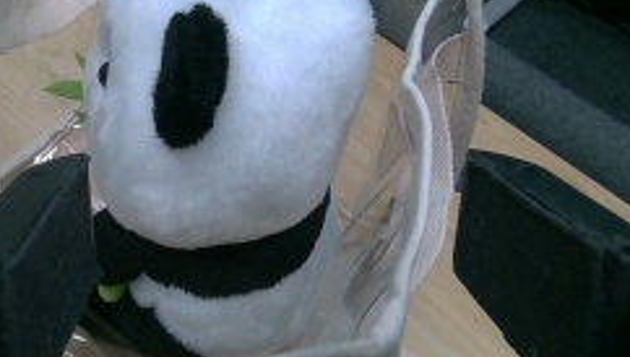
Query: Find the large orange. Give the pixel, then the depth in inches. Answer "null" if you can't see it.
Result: null
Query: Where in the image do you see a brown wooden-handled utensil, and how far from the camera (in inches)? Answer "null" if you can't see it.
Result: null
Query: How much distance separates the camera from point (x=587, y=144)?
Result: About 63.5 in from the camera.
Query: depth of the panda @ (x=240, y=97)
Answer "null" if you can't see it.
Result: Around 6.4 in.
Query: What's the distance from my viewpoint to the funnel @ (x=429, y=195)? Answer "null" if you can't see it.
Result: null
